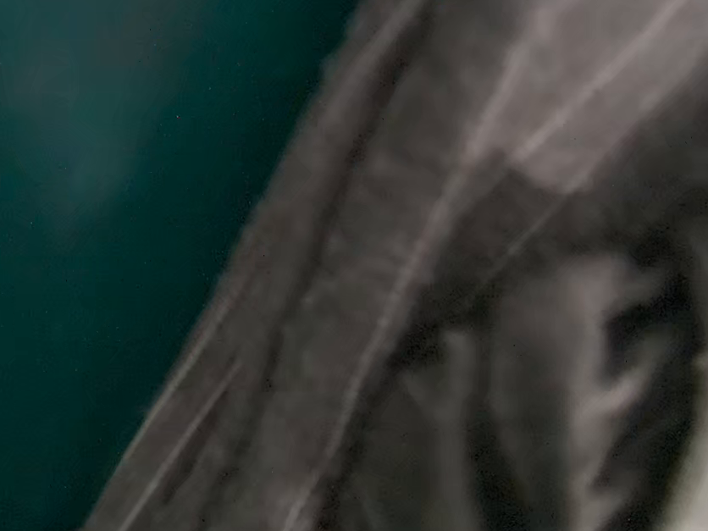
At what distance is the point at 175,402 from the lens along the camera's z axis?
0.232 feet

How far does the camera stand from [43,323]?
57mm

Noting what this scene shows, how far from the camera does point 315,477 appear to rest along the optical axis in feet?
0.24

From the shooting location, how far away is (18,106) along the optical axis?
0.05 meters

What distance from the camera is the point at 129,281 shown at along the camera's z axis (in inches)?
2.40

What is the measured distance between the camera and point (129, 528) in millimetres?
71
